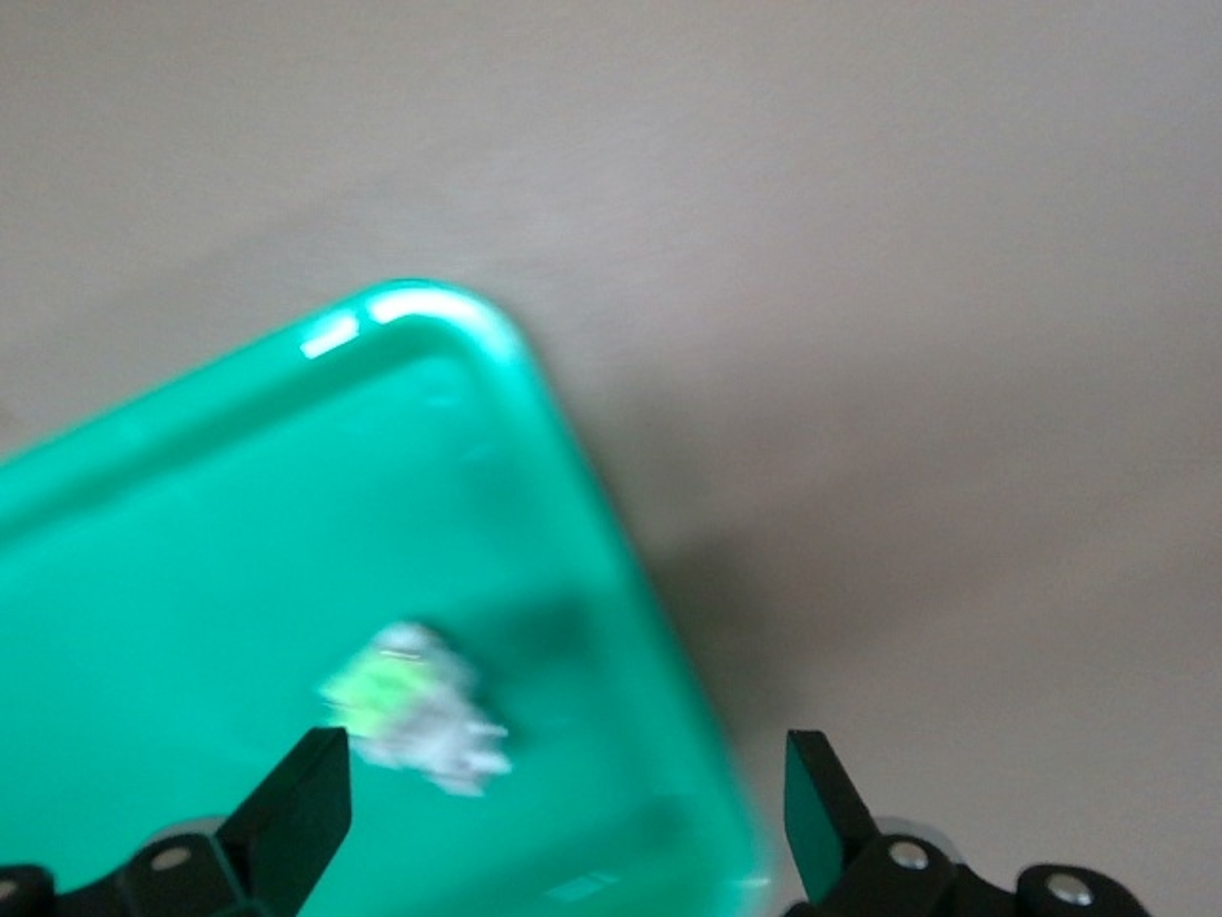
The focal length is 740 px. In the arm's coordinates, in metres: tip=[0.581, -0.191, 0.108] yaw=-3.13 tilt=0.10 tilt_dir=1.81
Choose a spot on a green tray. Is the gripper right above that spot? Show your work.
Green tray: pixel (371, 469)
Where the gripper would land: (580, 599)
Gap right in the picture ~ -0.073 m
Gap up in the picture ~ 0.044 m
Picture right, in the arm's axes = (cos(yaw), sin(yaw)) = (cos(-3.13), sin(-3.13)) = (-1.000, -0.012)
Picture up, in the arm's axes = (-sin(yaw), cos(yaw)) = (0.012, -1.000)
Move = gap right * picture right + gap up * picture up = -0.073 * (-1.000, -0.012) + 0.044 * (0.012, -1.000) = (0.074, -0.043) m
Target = tip + move = (0.581, -0.191) + (0.074, -0.043) = (0.655, -0.234) m
Distance to move = sqrt(0.074**2 + (-0.043)**2) = 0.086 m
Lined up (within 0.02 m)? 0.086 >= 0.02, so no
